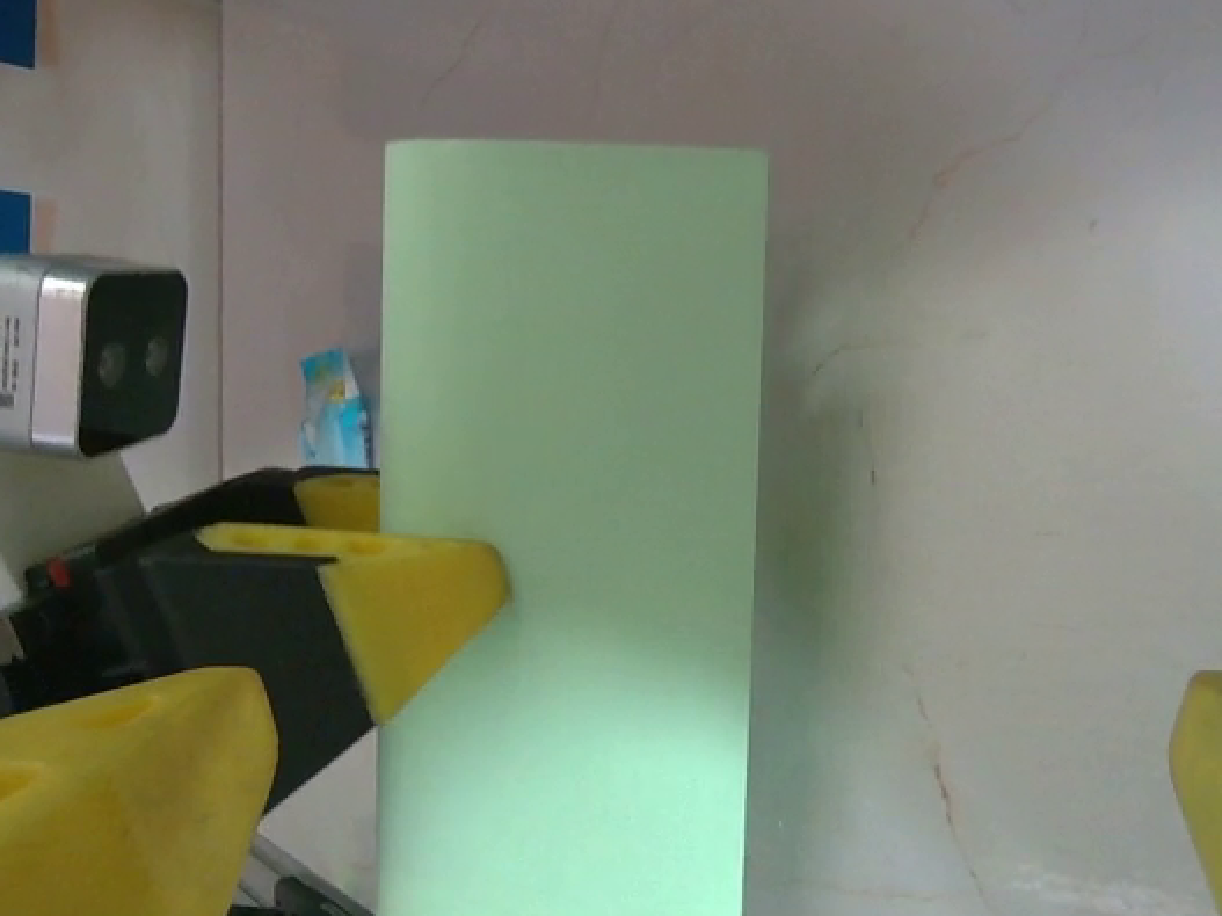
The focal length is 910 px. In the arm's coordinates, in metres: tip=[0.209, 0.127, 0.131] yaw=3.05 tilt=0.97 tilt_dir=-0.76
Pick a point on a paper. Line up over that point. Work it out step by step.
Paper: at (571, 286)
Where the gripper would land: (1196, 597)
Gap right in the picture ≈ -0.094 m
Gap up in the picture ≈ 0.063 m
Picture right, in the arm's axes = (cos(yaw), sin(yaw)) = (cos(3.05), sin(3.05)) = (-0.996, 0.091)
Picture up, in the arm's axes = (-sin(yaw), cos(yaw)) = (-0.091, -0.996)
Move = gap right × picture right + gap up × picture up = -0.094 × (-0.996, 0.091) + 0.063 × (-0.091, -0.996) = (0.088, -0.071) m
Goal = tip + move = (0.209, 0.127) + (0.088, -0.071) = (0.297, 0.056) m
Length of the move = √(0.088² + (-0.071)²) = 0.113 m
Lined up before moving (within 0.02 m)? 0.113 ≥ 0.02, so no
